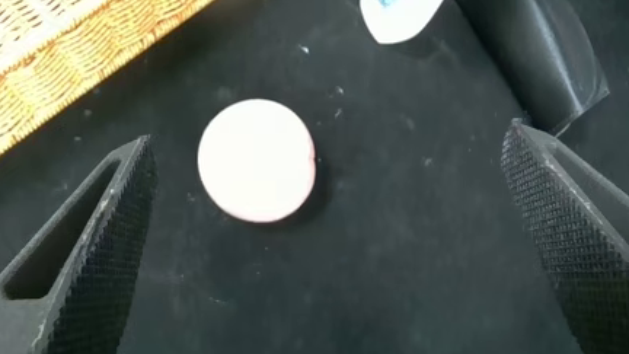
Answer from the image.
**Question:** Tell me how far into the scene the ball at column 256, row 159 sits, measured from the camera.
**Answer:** ~25 cm

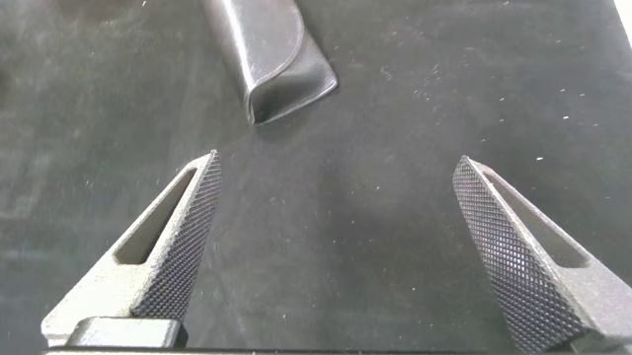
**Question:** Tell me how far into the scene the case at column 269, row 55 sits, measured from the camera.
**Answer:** ~21 cm

